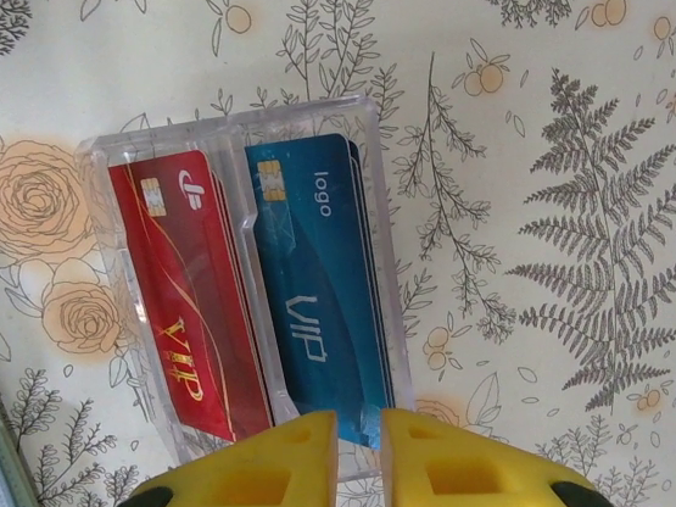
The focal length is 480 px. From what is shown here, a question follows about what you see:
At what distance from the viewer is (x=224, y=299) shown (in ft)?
0.432

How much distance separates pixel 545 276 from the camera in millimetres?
203

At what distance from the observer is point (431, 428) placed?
8.0 cm

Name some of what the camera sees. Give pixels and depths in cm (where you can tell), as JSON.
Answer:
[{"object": "red card", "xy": [193, 288], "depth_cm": 13.6}, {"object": "blue card", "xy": [313, 262], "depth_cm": 12.9}, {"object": "clear tray", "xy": [381, 239]}]

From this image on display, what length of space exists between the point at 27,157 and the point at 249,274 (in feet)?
0.287

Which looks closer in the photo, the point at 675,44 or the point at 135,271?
the point at 135,271

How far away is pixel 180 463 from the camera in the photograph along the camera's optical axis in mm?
186

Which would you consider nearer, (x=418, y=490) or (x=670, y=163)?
(x=418, y=490)

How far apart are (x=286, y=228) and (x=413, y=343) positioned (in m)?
0.092

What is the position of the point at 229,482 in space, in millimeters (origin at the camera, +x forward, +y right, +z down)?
(70, -16, 34)

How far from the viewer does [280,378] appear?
0.460 feet

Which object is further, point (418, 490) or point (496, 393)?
point (496, 393)

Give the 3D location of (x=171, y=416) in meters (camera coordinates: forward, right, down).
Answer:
(0.181, -0.063, 0.061)

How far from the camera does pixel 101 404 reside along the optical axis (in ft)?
0.577

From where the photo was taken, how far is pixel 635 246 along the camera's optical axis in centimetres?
21.0

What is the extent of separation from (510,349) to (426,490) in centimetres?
16.0

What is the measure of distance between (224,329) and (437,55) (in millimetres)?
123

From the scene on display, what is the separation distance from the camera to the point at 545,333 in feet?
0.688
